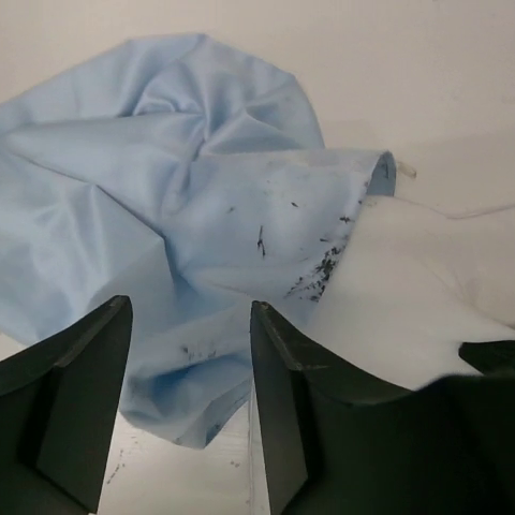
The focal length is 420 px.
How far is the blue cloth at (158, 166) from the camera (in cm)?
40.4
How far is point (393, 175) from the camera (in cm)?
37.0
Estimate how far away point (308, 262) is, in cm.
26.2
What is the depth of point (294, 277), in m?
0.262
